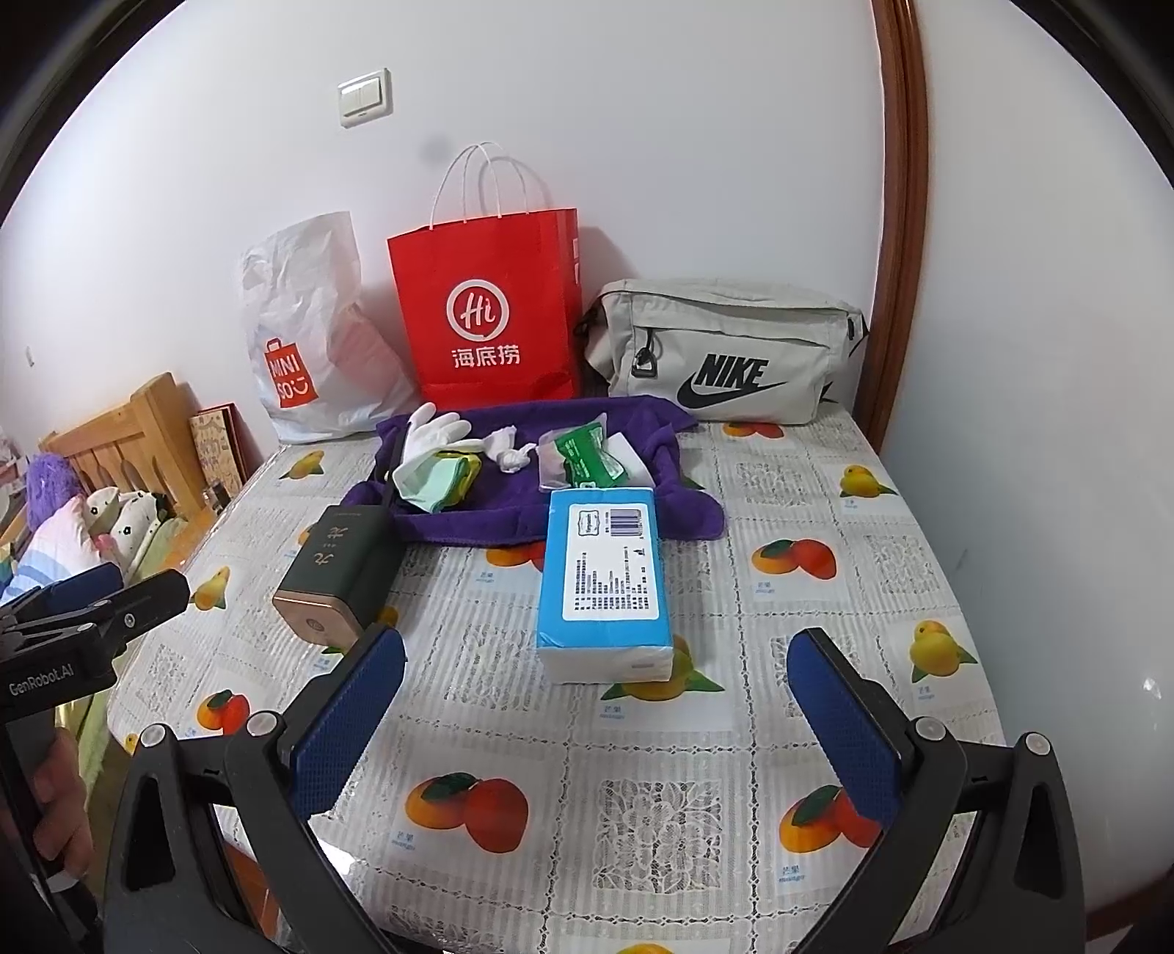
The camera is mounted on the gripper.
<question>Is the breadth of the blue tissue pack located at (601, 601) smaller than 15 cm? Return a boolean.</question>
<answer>true</answer>
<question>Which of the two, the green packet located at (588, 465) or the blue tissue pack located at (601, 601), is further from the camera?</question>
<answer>the green packet</answer>
